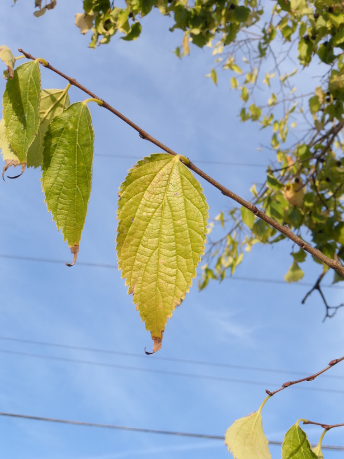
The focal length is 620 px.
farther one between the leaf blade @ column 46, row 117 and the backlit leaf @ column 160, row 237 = The leaf blade.
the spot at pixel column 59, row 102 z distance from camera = 29.9 centimeters.
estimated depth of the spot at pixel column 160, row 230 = 26.0 centimeters.
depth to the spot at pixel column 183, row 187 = 26.6 centimeters.
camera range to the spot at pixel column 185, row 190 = 26.6 centimeters.
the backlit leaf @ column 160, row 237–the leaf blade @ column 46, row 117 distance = 9.0 centimeters.
